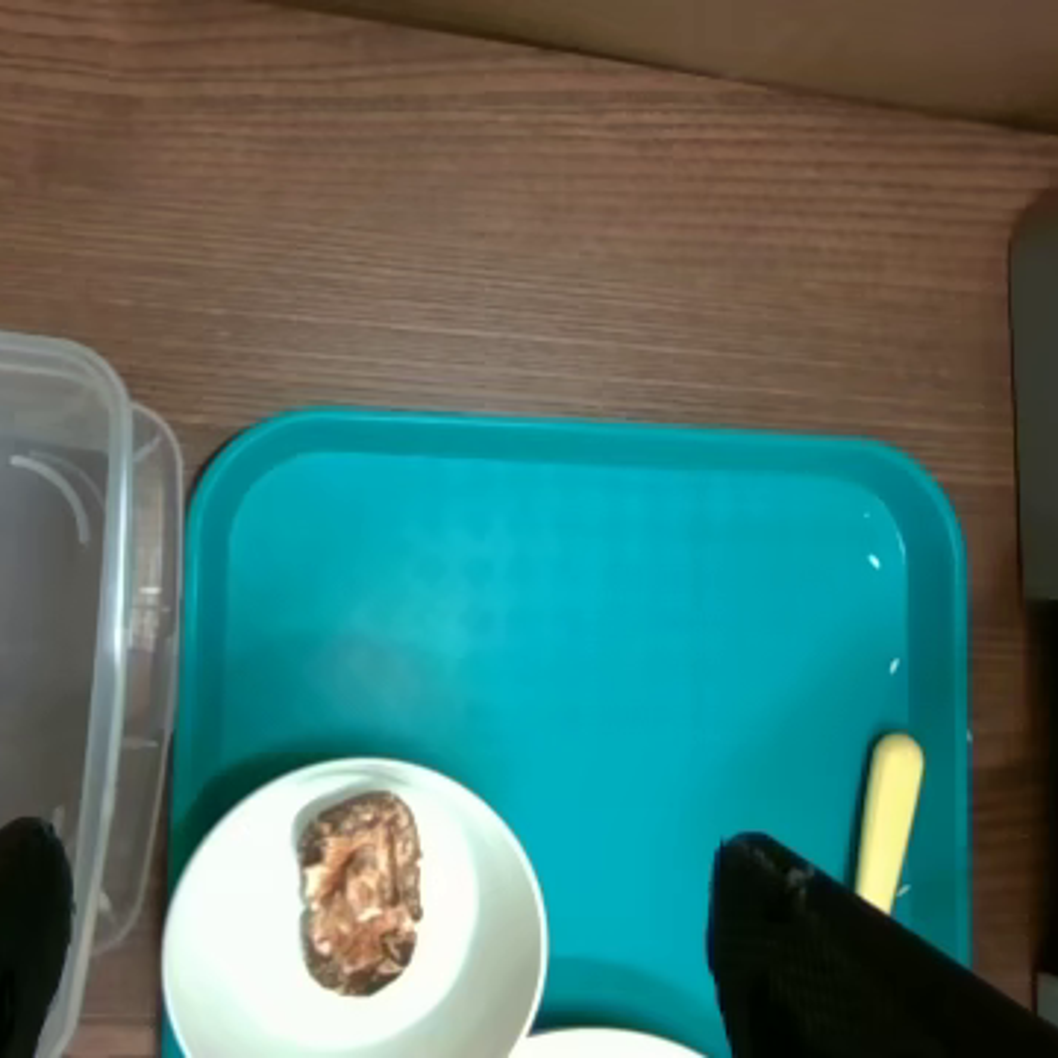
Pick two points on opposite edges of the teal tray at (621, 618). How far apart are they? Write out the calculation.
Actual size ≈ 30.2 cm
Opposite edges: (179, 709), (968, 758)
Apparent size = sqrt((968 - 179)^2 + (758 - 709)^2) = 791 px
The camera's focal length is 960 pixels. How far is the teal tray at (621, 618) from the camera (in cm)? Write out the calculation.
Distance = focal length * actual size / apparent size = 960 * 30.2 / 791 = 36.7 cm
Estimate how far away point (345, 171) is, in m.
0.36
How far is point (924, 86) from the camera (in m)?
0.39
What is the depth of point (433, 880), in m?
0.32
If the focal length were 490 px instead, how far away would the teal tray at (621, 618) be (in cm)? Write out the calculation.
Distance = focal length * actual size / apparent size = 490 * 30.2 / 791 = 18.7 cm
